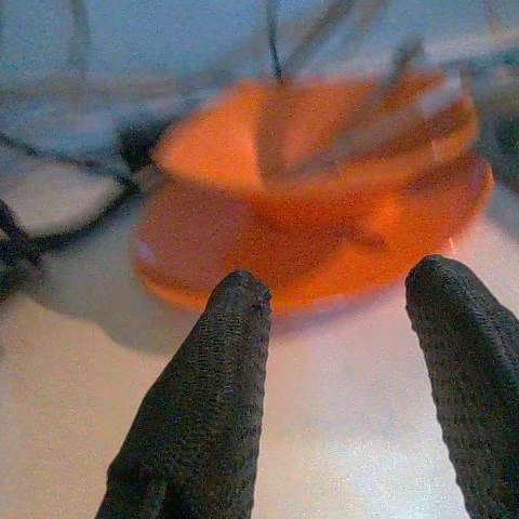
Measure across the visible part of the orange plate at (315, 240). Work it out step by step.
Real size: about 19.7 cm
Opposite edges: (135, 257), (464, 226)
Apparent size = sqrt((464 - 135)^2 + (257 - 226)^2) = 330 px
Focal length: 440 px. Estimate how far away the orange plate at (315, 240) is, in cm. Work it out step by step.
Distance from the camera = focal length * real size / apparent size = 440 * 19.7 / 330 = 26.3 cm
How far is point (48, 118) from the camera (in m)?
0.399
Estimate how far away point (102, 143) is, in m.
0.416
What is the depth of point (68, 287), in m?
0.270
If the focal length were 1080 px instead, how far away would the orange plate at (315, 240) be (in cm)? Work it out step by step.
Distance from the camera = focal length * real size / apparent size = 1080 * 19.7 / 330 = 64.5 cm
